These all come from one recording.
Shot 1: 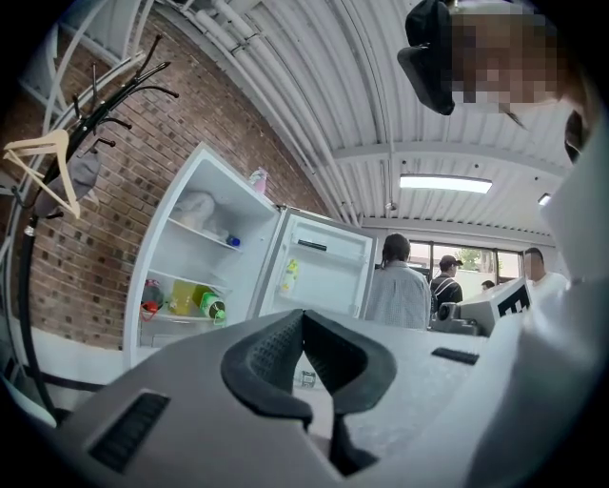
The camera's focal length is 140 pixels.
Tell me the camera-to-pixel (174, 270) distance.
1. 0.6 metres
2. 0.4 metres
1

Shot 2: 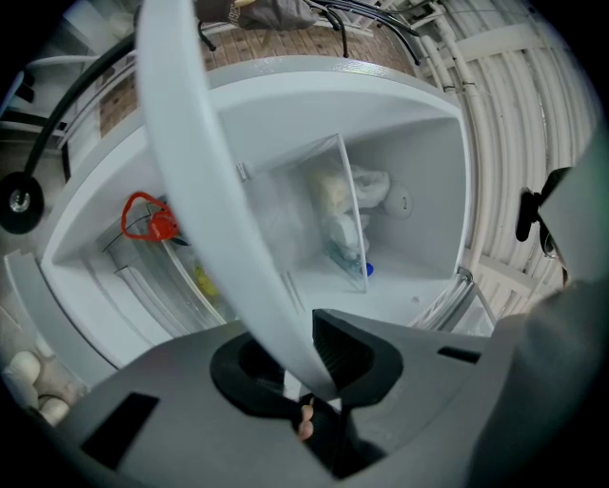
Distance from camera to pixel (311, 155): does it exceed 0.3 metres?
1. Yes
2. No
1

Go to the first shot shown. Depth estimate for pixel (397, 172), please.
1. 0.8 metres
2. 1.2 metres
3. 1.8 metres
3

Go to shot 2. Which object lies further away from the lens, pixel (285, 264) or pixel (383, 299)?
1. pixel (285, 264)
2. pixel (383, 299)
1

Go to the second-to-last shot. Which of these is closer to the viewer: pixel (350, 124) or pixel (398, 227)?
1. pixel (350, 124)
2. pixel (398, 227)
1

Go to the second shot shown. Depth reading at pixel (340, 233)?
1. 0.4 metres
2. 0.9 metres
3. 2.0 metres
1

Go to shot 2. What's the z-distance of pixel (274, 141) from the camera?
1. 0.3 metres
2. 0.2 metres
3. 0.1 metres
2

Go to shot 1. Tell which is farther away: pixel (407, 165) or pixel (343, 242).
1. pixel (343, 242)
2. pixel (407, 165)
2

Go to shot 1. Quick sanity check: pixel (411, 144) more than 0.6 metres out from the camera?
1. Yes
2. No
1

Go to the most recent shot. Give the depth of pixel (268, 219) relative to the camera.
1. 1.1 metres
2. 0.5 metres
2

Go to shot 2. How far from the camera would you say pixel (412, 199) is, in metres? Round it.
0.3 metres

